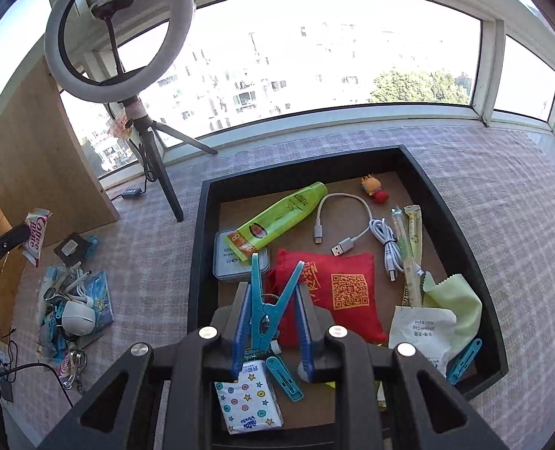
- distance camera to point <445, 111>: 17in
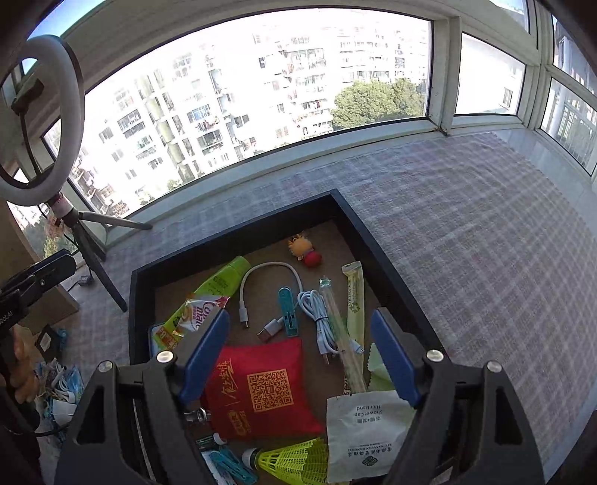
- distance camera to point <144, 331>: 9in
